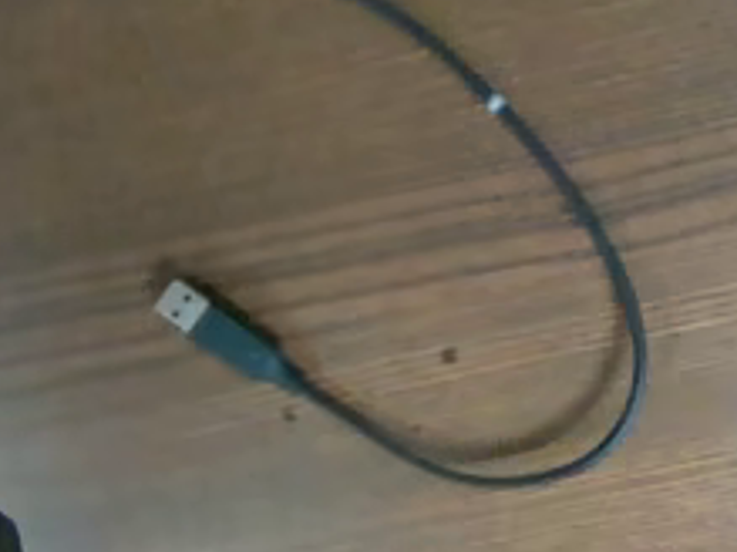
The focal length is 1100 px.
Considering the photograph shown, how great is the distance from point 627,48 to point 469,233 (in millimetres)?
70

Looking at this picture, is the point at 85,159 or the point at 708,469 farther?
the point at 85,159

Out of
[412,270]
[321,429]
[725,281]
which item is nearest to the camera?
[725,281]

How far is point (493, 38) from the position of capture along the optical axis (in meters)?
0.300

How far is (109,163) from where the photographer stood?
34.1 centimetres

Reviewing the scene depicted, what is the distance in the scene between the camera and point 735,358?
1.005ft

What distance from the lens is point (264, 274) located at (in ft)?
1.108

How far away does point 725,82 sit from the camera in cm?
28.6

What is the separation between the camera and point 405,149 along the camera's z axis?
1.035ft

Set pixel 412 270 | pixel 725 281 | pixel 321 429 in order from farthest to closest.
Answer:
pixel 321 429 → pixel 412 270 → pixel 725 281

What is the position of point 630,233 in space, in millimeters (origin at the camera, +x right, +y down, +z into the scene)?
(75, -12, 305)

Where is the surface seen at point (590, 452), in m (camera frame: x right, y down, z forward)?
(0.067, 0.053, 0.326)

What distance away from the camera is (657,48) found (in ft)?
0.945

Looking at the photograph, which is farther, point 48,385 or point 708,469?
point 48,385

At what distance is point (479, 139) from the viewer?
0.309 metres

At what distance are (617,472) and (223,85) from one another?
163 mm

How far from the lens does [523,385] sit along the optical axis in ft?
1.069

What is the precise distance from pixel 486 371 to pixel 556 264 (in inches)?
1.57

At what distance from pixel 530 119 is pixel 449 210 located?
0.117 feet

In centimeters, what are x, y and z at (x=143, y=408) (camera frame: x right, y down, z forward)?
(-6.7, 4.0, 36.1)

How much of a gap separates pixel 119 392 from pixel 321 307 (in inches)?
2.84

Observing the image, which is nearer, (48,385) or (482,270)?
(482,270)

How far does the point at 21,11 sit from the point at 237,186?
0.081 m
